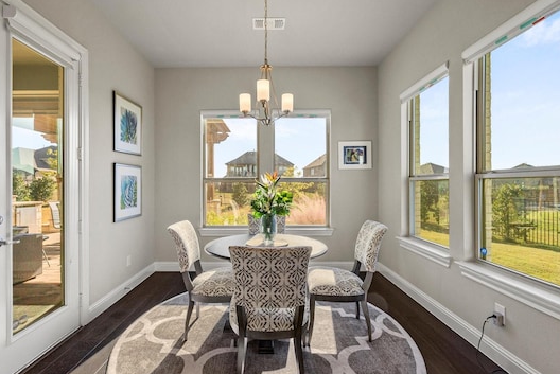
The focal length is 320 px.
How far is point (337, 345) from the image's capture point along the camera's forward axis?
2.45 metres

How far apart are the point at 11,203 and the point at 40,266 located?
1.87ft

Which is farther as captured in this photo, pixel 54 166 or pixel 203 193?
pixel 203 193

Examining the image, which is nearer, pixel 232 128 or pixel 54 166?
pixel 54 166

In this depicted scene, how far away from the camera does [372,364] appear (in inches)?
86.9

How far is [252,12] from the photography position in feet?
10.1

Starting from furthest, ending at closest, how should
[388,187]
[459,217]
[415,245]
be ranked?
[388,187] → [415,245] → [459,217]

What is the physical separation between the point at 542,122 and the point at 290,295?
6.32 feet

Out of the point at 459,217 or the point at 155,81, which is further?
the point at 155,81

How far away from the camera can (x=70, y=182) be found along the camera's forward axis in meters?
2.57

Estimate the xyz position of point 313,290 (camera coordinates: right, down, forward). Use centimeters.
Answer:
(25, 80, 246)

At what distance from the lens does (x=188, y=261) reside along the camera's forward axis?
99.2 inches

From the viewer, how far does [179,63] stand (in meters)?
4.32

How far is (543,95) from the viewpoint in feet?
6.84

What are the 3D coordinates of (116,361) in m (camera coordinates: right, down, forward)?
(-1.14, 1.22, 2.15)

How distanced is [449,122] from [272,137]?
232cm

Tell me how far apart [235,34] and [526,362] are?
3.76 metres

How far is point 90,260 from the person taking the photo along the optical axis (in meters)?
2.84

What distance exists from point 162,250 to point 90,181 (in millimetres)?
1872

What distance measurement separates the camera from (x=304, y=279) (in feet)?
6.07

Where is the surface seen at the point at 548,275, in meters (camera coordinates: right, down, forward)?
(1.67, 0.56, 2.07)

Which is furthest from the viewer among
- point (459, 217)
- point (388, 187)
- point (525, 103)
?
point (388, 187)

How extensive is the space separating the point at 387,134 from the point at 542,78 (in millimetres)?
2220
